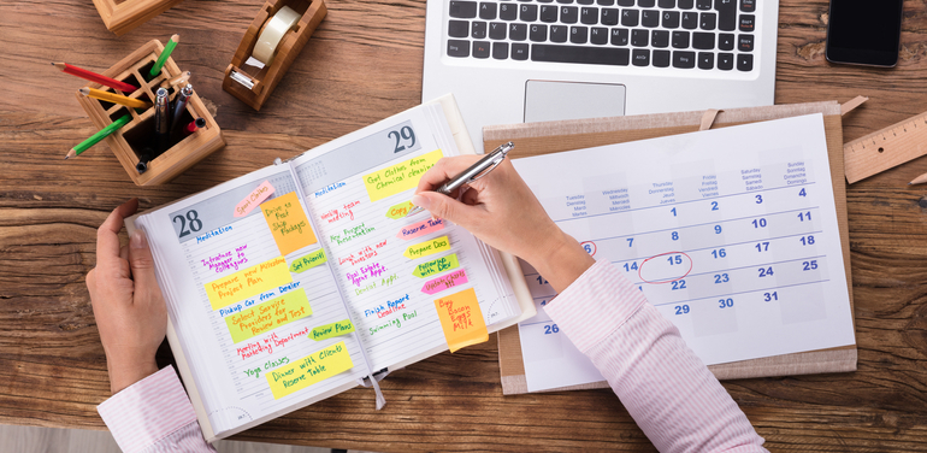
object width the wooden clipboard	29.3 centimetres.
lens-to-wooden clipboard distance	60.7 centimetres.
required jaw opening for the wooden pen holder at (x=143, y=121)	8.9 centimetres.
